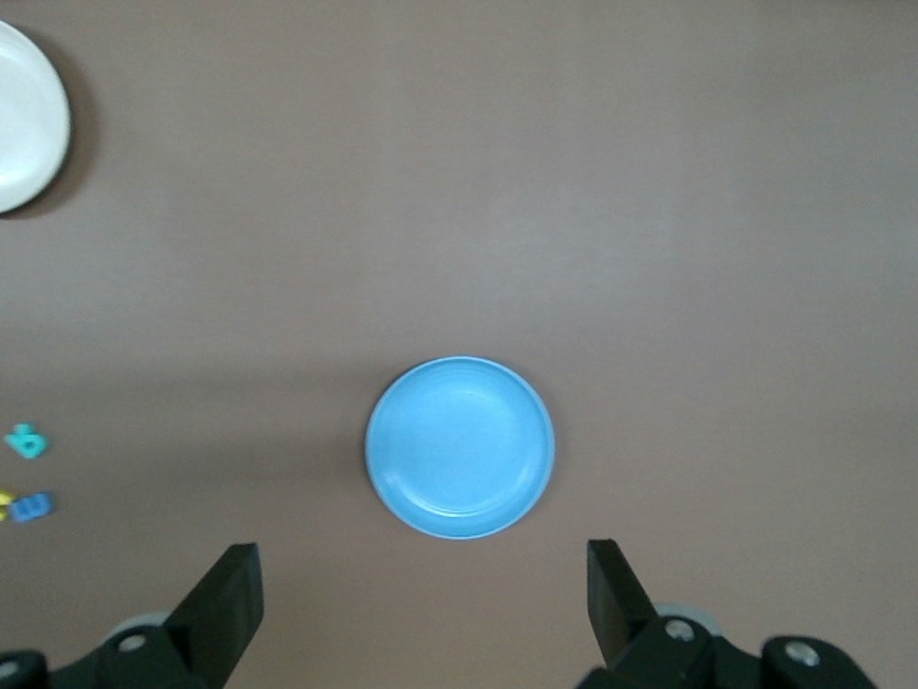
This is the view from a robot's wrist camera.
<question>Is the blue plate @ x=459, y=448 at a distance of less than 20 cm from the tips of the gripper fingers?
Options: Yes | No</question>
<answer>No</answer>
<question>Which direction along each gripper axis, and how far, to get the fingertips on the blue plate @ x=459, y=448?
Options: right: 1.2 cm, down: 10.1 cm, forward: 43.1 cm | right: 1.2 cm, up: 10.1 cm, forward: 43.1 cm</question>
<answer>right: 1.2 cm, down: 10.1 cm, forward: 43.1 cm</answer>
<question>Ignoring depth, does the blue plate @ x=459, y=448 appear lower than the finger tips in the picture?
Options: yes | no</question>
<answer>no</answer>
